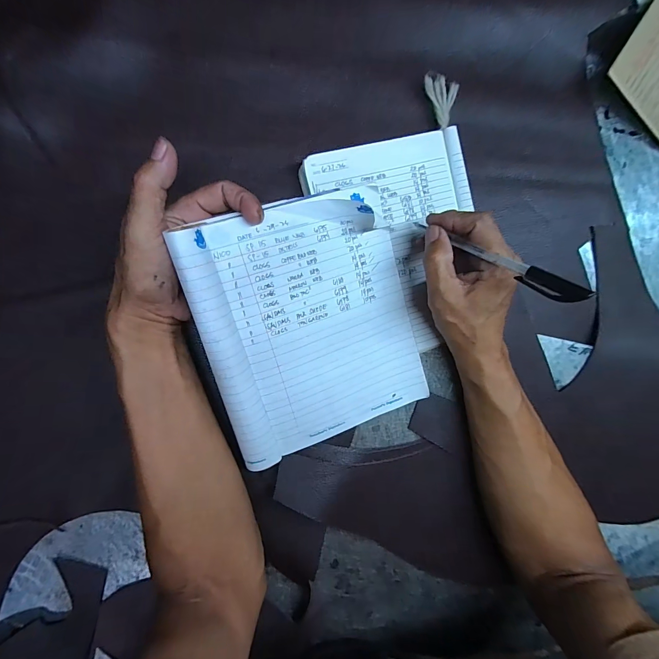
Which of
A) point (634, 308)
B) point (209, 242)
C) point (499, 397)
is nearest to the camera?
point (209, 242)

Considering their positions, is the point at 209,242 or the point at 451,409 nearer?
the point at 209,242

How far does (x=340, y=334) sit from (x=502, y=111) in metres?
0.283

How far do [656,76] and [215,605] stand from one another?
2.030ft

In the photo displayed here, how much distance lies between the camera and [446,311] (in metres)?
0.280

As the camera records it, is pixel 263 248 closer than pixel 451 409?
Yes

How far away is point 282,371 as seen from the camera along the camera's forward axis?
0.961 ft

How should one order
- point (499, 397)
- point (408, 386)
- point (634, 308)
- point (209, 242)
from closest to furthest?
point (209, 242) → point (499, 397) → point (408, 386) → point (634, 308)

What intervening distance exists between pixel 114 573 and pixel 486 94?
22.78 inches

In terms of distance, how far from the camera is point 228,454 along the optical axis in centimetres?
29.3

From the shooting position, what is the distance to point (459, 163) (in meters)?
0.327

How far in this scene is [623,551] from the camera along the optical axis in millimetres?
377

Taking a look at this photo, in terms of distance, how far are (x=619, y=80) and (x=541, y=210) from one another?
135 mm

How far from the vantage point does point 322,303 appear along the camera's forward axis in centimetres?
29.3

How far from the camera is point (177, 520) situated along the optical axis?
0.834 feet

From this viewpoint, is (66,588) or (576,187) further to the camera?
(576,187)

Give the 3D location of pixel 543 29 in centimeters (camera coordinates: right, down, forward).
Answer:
(21.0, -29.5, 33.7)

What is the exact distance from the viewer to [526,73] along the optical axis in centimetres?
34.5

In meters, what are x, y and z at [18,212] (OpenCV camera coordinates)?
(-0.259, -0.097, 0.286)

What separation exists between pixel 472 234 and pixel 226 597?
0.329 meters

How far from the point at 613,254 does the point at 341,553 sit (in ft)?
1.407

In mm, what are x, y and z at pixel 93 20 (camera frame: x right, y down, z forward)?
(-191, -251, 279)

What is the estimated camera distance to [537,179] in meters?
0.357
